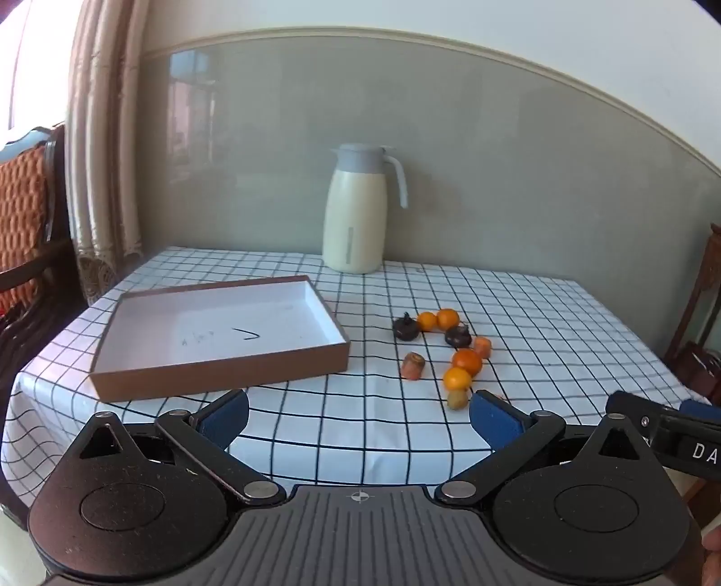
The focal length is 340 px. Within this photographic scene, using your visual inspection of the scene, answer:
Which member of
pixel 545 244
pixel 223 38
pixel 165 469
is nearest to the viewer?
pixel 165 469

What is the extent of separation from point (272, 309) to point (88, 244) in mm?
581

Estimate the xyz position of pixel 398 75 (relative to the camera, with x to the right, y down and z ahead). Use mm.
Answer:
(87, -535, 626)

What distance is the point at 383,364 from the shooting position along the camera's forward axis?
0.455m

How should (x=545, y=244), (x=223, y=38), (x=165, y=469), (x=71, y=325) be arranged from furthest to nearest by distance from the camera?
(x=545, y=244), (x=223, y=38), (x=71, y=325), (x=165, y=469)

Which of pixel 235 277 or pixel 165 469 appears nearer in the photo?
pixel 165 469

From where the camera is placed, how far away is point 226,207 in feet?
2.516

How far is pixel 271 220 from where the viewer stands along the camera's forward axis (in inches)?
30.91

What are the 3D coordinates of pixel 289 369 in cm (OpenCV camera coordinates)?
(-8.5, 7.2, 39.8)

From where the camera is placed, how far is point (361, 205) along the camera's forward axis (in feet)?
2.144

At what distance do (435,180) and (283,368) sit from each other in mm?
578

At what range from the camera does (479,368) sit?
0.426 meters

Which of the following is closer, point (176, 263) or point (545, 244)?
point (176, 263)

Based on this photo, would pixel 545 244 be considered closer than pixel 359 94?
No

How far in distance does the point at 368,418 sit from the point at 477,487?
1.031ft

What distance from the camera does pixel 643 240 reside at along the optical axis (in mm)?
773

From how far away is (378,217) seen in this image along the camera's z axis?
2.239ft

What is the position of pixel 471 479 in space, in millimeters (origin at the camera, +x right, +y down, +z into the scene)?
(24, 37, 64)

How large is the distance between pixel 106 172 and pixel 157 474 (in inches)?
34.61

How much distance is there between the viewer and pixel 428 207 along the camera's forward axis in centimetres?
76.8

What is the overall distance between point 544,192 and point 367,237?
1.603 ft

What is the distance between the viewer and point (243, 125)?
676 mm

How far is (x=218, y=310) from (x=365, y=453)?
0.348m
